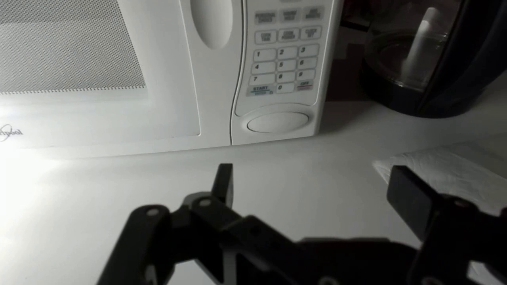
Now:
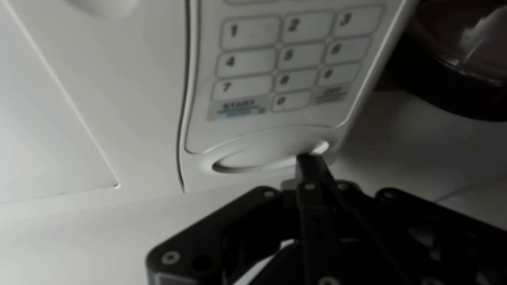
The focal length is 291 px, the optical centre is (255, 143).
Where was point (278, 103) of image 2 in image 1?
[278, 88]
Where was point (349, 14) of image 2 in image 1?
[304, 47]
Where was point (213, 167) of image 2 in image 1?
[247, 127]
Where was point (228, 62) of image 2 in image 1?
[256, 67]
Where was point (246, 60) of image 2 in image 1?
[263, 66]
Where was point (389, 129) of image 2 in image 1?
[359, 122]
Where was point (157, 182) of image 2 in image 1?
[218, 134]
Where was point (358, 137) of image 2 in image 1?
[337, 126]
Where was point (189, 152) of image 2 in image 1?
[236, 115]
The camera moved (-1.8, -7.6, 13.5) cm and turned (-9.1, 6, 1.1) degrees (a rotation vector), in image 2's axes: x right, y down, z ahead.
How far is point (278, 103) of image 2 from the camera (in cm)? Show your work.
Match in image 1: (278, 88)
Lens distortion: small
Corrected for the turn = (278, 88) rotated by (9.1, -6, -1.1) degrees = (246, 38)
Disparity in y = 38 - 103 = -65 px
Pixels from centre = 38 - 143 = -105 px
Depth = (focal length * move down - pixels from centre * move ahead) / disparity = (291 * (-7.6) - (-105) * 13.5) / (-65) = (-2211.6 - (-1417.5)) / (-65) = -794.1 / (-65) = 12.2 cm
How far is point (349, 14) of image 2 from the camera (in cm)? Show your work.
Match in image 1: (304, 47)
Lens distortion: small
Corrected for the turn = (304, 47) rotated by (9.1, -6, -1.1) degrees = (273, -7)
Disparity in x = 273 - 349 = -76 px
Pixels from centre = 273 - 255 = 18 px
Depth = (focal length * move right - pixels from centre * move ahead) / disparity = (291 * (-1.8) - 18 * 13.5) / (-76) = (-523.8 - 243) / (-76) = -766.8 / (-76) = 10.1 cm
